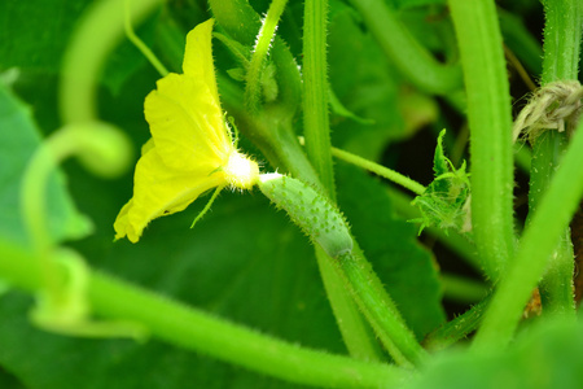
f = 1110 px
estimated width of the small green cucumber located at (308, 212) (cm) ... 0.8
the yellow petal located at (161, 193) z distance from camera (cm) ... 24.3
the small green cucumber located at (308, 212) camera distance (cm) ... 23.6
viewer distance to the yellow flower (cm) ... 24.0
